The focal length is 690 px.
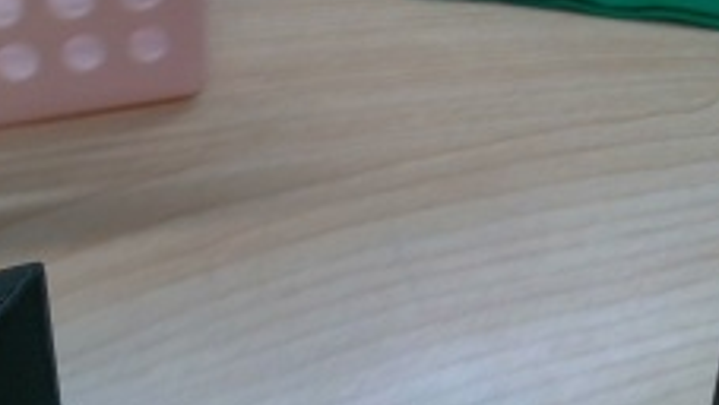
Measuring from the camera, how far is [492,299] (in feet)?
0.534

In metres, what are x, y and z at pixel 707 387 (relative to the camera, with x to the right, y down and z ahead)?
(0.079, 0.042, 0.157)

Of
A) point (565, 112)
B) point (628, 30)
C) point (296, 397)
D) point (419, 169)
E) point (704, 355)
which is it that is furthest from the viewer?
point (628, 30)

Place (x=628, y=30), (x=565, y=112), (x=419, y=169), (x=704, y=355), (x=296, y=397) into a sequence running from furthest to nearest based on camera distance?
1. (x=628, y=30)
2. (x=565, y=112)
3. (x=419, y=169)
4. (x=704, y=355)
5. (x=296, y=397)

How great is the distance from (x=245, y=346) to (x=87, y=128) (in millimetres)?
75

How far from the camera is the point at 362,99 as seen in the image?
19.8 cm

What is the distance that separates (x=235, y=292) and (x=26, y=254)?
48 millimetres

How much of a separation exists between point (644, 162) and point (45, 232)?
15.9cm

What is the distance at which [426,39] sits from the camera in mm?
218

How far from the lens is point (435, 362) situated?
0.150 metres

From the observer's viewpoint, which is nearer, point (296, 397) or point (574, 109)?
point (296, 397)

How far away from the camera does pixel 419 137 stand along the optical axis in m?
0.192

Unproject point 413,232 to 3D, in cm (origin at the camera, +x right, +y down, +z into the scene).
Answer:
(1.3, 0.8, 17.2)

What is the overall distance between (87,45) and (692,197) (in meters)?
0.161

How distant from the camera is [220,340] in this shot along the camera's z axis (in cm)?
14.6

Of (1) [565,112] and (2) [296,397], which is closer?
(2) [296,397]

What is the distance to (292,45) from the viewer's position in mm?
208

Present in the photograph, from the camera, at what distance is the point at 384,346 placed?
15.1 centimetres

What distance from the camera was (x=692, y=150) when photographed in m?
0.204

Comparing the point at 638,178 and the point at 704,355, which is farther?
the point at 638,178

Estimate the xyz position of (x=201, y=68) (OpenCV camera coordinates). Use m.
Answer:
(-0.041, -0.035, 0.179)

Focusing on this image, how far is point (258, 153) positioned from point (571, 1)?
0.127 meters

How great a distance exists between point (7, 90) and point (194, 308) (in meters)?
0.070
